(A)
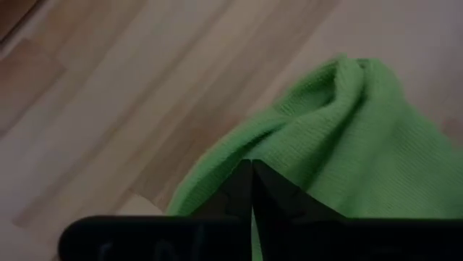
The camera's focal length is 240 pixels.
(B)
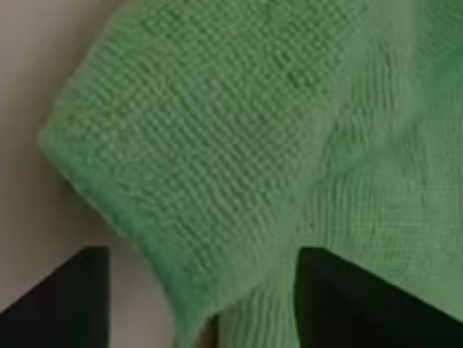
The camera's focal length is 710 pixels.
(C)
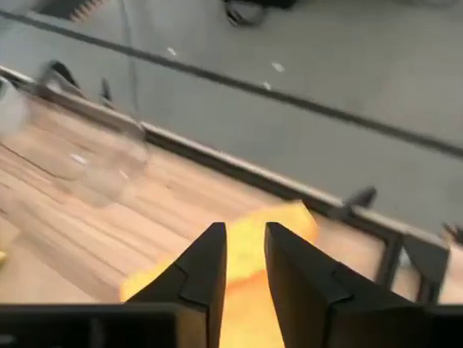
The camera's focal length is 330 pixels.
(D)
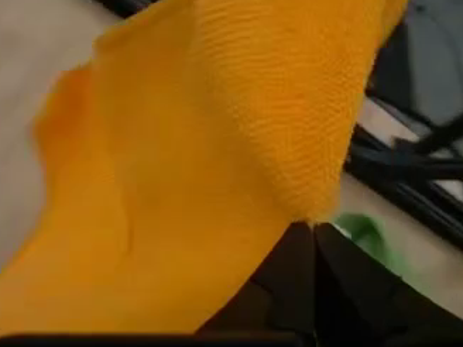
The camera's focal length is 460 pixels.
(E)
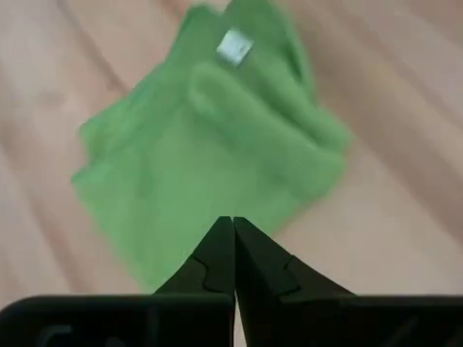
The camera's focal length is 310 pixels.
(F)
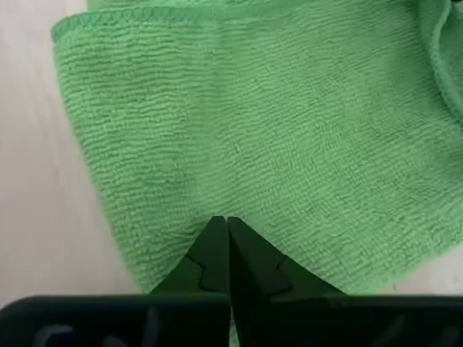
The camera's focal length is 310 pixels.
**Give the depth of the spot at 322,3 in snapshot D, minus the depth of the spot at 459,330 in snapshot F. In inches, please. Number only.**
3.3

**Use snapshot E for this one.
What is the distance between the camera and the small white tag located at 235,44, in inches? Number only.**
9.5

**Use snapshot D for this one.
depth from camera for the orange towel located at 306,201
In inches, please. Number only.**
4.7

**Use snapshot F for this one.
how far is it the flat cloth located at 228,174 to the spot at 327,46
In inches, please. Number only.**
3.0

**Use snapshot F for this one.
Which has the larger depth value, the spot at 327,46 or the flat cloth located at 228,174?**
spot at 327,46

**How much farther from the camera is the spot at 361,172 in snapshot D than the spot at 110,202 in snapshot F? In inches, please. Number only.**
16.3

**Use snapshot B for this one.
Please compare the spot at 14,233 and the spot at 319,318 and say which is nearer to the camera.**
spot at 319,318

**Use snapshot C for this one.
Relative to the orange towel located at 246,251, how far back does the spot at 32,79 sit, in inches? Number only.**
11.0

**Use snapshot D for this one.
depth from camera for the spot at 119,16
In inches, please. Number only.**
17.5

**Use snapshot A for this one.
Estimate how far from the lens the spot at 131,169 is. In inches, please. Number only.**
5.2

